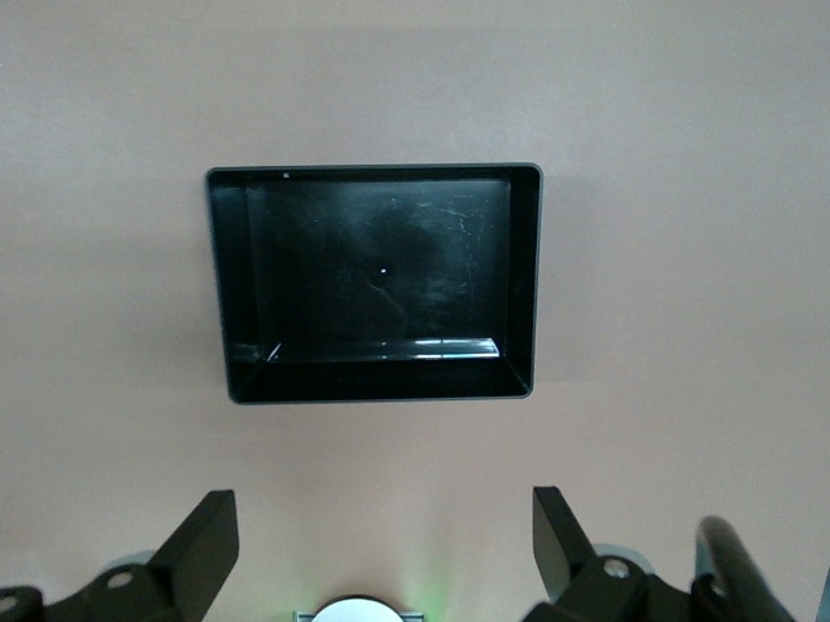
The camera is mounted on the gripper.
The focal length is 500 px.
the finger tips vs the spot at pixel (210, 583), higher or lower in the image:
higher
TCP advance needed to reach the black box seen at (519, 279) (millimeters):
401
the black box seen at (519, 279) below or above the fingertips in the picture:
above
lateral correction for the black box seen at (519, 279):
right
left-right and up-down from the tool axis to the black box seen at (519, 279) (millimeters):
right: 127, up: 51
